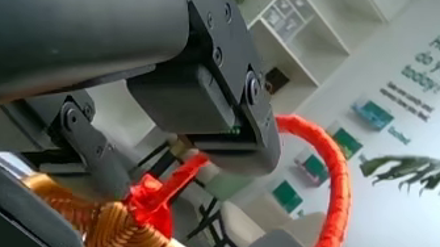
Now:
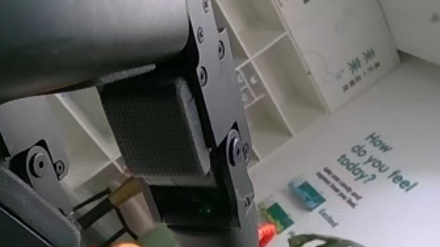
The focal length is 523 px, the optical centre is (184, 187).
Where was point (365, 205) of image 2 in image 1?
[438, 116]
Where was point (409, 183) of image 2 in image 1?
out of view
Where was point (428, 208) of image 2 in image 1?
out of view
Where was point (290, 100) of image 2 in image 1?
[342, 17]
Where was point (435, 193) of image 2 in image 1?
out of view
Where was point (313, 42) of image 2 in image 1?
out of view
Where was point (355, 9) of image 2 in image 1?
out of view
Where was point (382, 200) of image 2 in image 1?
out of view
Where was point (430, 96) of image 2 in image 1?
out of view
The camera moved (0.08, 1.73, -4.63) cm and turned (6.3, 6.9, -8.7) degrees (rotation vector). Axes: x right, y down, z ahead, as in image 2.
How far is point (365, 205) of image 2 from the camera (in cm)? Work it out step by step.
In image 1: (438, 116)
Lens distortion: small
Without the rotation = (438, 116) rotated by (-6.3, -6.9, 8.7) degrees = (366, 208)
Parallax in y = 208 - 205 = 3 px, too small to triangulate
Estimated depth ≈ 353.8 cm
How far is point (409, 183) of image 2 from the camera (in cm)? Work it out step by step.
In image 1: out of view, so can't triangulate
Estimated depth ≈ 346.3 cm
